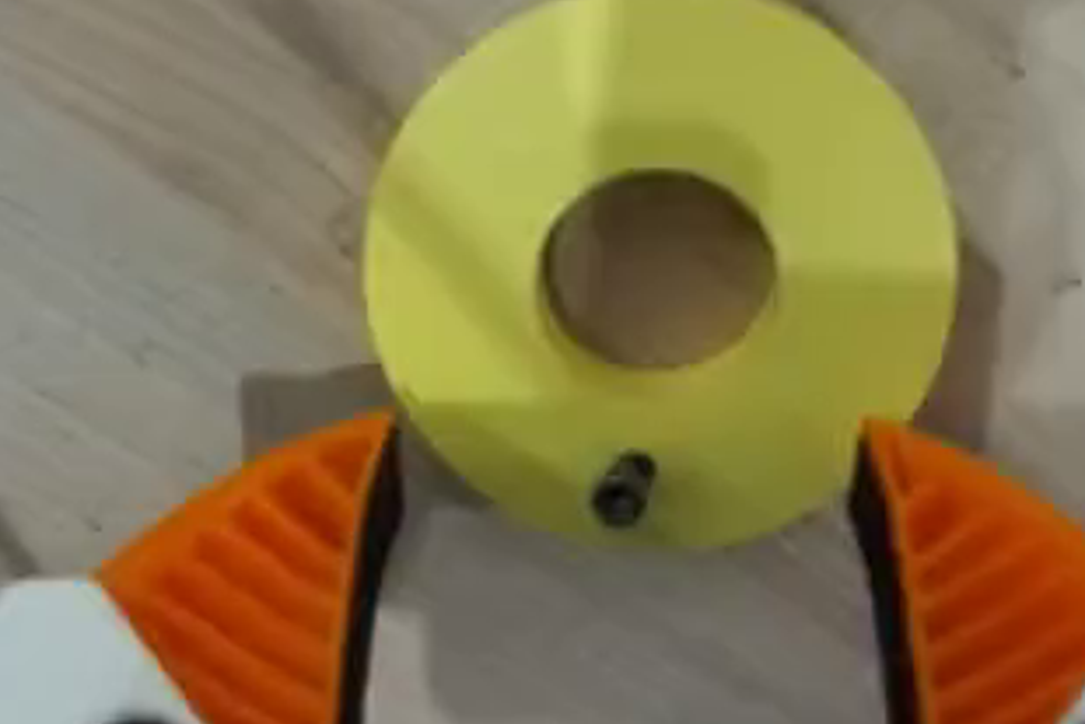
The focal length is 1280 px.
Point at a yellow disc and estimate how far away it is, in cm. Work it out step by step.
Location: (659, 71)
Edge pixels: (457, 467), (863, 62)
Size in pixels = √((863 − 457)² + (467 − 62)²) = 573 px
Real size ≈ 8.7 cm
Distance from the camera = focal length × real size / size in pixels = 1280 × 8.7 / 573 = 19.4 cm
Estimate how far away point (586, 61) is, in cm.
18.1
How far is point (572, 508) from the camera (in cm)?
20.7
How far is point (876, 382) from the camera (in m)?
0.196
